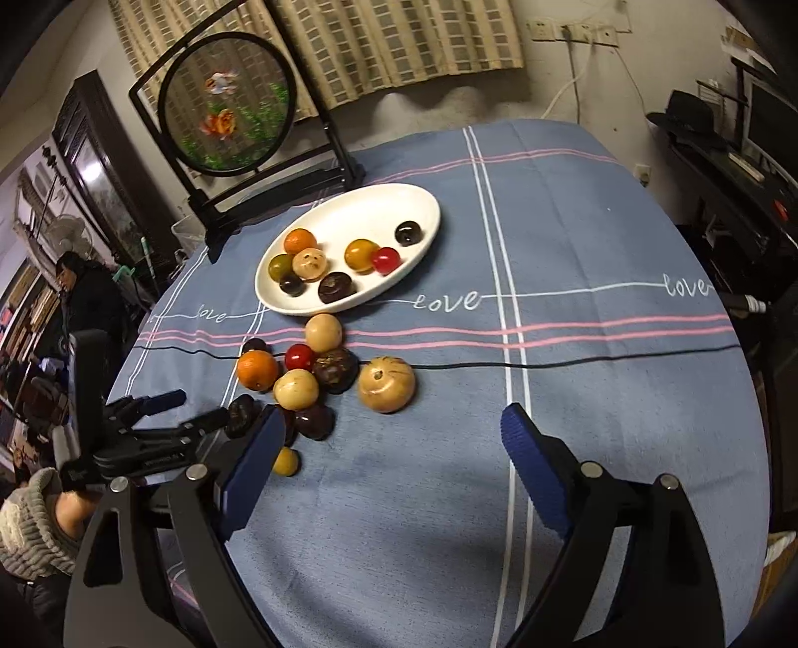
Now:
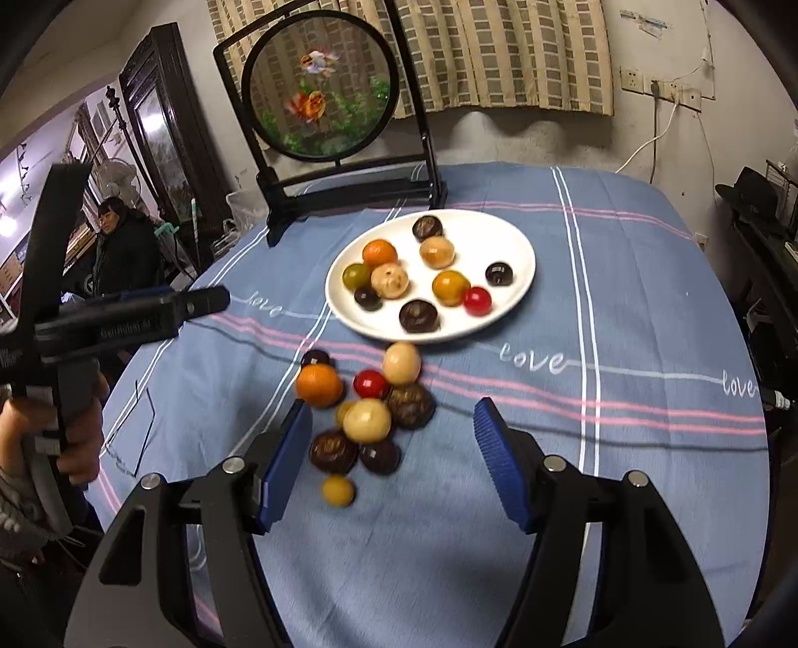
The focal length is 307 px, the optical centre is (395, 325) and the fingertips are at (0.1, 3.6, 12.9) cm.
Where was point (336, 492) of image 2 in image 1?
[284, 463]
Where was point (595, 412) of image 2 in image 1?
[518, 339]
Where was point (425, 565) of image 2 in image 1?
[371, 519]
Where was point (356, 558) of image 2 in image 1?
[309, 522]
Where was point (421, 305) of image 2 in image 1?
[336, 277]
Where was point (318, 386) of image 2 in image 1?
[253, 369]
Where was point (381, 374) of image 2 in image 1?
[307, 346]
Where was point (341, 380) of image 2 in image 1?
[277, 362]
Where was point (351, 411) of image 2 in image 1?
[280, 383]
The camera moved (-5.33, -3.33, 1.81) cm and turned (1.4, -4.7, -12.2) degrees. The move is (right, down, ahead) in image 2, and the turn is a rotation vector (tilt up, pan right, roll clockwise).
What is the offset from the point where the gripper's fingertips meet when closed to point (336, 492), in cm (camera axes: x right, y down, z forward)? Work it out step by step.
Match in image 1: (284, 463)
Lens distortion: too large to triangulate
Depth by eye ≈ 21.2 cm
Right of the camera ≈ -4.6 cm
Down from the camera ≈ 13.1 cm
Offset = (right, down, depth) - fingertips = (-4.6, 13.1, 21.2) - (0.1, 3.6, 12.9) = (-4.7, 9.5, 8.3) cm
Between the fingers? no
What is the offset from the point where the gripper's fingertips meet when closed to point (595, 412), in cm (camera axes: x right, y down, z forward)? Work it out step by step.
Match in image 1: (518, 339)
Lens distortion: too large to triangulate
Depth by eye ≈ 20.9 cm
Right of the camera ≈ 16.7 cm
Down from the camera ≈ 7.3 cm
Offset = (right, down, depth) - fingertips = (16.7, 7.3, 20.9) - (0.1, 3.6, 12.9) = (16.6, 3.7, 8.0) cm
Between the fingers? no
